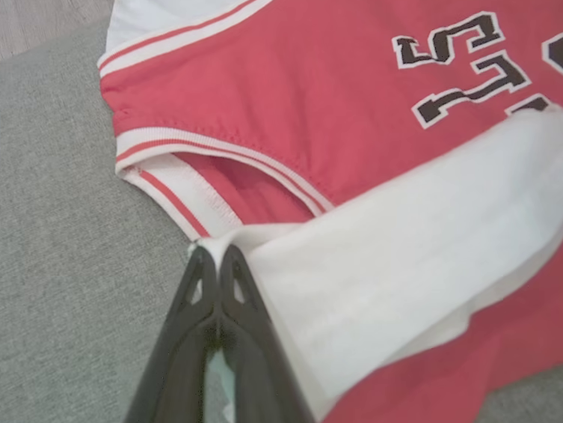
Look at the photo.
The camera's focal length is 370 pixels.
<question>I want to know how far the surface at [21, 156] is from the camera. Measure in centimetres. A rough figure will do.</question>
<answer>17 centimetres</answer>
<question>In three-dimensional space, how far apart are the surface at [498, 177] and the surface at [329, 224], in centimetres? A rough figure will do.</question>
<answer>6 centimetres</answer>
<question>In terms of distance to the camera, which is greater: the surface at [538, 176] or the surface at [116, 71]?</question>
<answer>The surface at [116, 71]</answer>
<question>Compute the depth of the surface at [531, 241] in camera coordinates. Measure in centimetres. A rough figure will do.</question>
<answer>13 centimetres</answer>
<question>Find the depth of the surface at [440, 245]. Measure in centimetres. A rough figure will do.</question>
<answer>12 centimetres</answer>
